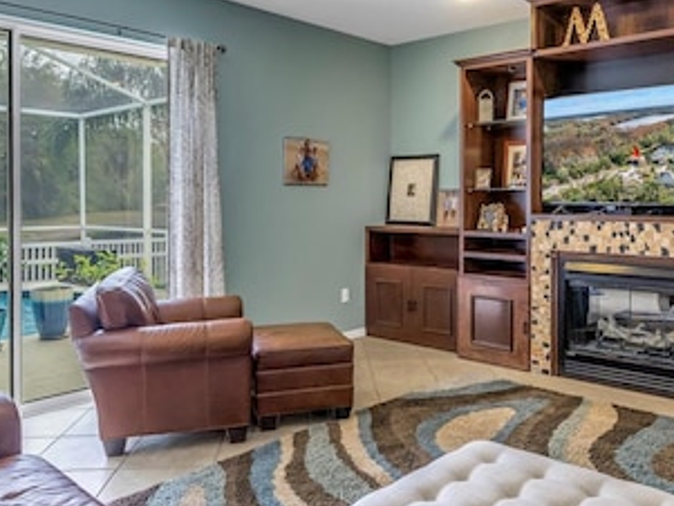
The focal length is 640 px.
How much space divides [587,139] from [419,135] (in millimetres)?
1836

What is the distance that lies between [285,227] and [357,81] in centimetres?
154

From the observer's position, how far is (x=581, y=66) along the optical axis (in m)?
4.55

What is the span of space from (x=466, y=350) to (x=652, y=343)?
1.37 m

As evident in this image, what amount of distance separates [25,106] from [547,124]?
133 inches

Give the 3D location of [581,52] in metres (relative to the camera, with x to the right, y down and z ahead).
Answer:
(1.69, -1.38, 4.23)

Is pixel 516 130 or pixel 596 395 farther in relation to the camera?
pixel 516 130

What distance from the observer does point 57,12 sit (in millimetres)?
3892

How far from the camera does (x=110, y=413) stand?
317cm

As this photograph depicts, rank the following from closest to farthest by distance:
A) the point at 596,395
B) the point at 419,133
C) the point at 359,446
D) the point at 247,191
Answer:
1. the point at 359,446
2. the point at 596,395
3. the point at 247,191
4. the point at 419,133

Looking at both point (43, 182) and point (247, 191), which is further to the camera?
point (247, 191)

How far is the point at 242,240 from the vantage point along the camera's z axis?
16.2 feet

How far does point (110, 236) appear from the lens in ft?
14.3

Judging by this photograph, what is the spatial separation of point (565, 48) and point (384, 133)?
2080 millimetres

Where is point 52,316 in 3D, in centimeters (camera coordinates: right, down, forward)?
(-177, 40, 417)

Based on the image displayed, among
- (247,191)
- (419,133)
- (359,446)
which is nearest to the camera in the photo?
(359,446)

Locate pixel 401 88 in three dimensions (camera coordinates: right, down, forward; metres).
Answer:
(0.63, -1.55, 5.92)

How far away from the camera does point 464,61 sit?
4.79 m

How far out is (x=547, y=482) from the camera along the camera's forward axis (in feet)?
5.86

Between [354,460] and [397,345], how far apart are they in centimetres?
247

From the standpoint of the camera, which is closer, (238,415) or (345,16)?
(238,415)

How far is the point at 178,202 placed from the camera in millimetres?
4374

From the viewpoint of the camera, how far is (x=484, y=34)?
5.31 m
